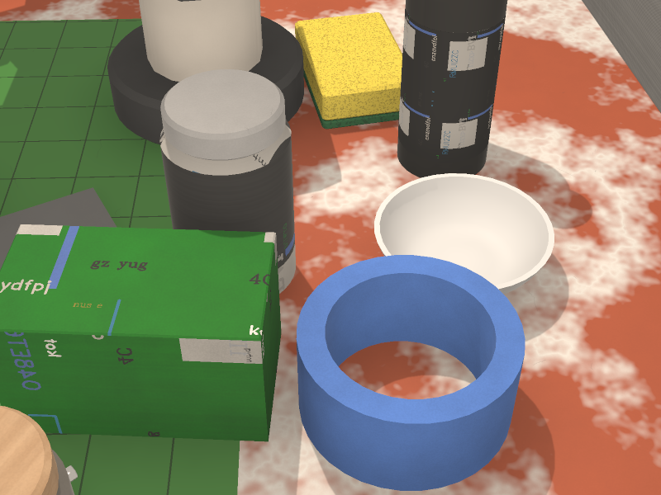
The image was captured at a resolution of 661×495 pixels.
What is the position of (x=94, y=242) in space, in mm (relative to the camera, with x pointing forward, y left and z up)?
(436, 108, 2)

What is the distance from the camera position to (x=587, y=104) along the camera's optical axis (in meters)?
0.644

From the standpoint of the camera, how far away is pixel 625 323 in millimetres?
494

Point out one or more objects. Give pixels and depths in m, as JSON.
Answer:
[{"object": "box", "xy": [141, 331], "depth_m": 0.395}, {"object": "jar", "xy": [230, 158], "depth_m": 0.433}, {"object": "bowl", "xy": [468, 226], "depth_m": 0.543}]

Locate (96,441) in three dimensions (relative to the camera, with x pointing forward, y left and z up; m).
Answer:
(0.440, 0.108, -0.089)

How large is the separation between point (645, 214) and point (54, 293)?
1.113ft

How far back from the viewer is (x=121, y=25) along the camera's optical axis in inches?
28.48

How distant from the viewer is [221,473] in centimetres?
42.7

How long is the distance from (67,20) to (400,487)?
47.7 centimetres

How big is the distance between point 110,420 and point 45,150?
23.6 cm

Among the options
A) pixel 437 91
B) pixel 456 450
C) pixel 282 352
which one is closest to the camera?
pixel 456 450

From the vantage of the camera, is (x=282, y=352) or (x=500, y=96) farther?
(x=500, y=96)

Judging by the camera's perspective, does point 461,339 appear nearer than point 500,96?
Yes

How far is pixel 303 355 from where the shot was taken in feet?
1.363

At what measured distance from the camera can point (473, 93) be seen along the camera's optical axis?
0.542m

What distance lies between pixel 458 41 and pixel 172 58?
183 millimetres

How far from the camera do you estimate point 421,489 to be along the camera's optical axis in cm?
42.0

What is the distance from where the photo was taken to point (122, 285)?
0.416 meters
